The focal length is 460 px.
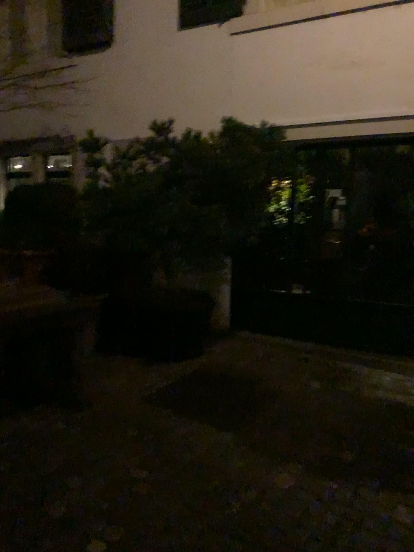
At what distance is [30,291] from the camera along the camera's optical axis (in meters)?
3.07

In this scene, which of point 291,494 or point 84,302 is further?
point 84,302

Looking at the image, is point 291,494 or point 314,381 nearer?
point 291,494

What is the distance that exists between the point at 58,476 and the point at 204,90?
12.5ft

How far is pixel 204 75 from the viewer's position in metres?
4.69

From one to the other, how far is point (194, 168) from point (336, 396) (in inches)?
80.7

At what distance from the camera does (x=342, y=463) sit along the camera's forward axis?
2.61 metres

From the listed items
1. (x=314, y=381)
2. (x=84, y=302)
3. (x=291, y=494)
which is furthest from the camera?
(x=314, y=381)

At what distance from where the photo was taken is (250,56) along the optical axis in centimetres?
445

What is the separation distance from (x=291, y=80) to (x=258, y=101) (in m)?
0.36

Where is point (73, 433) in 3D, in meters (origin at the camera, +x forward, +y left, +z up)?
(2.75, 0.80, -0.98)

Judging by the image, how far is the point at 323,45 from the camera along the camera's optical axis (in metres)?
4.07

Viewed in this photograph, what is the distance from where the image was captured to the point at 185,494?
2.27 metres

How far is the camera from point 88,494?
2227mm

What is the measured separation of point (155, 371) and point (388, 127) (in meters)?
2.85

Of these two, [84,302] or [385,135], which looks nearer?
[84,302]

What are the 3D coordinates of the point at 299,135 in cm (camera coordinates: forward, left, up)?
(427, -87, 124)

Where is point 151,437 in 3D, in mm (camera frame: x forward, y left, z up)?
(2781, 334, -1014)

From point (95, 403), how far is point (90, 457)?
663 mm

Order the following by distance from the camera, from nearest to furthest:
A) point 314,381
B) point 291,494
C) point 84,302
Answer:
point 291,494, point 84,302, point 314,381

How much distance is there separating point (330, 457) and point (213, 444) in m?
0.68

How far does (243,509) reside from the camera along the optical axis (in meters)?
2.17

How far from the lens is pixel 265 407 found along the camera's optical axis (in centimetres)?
328
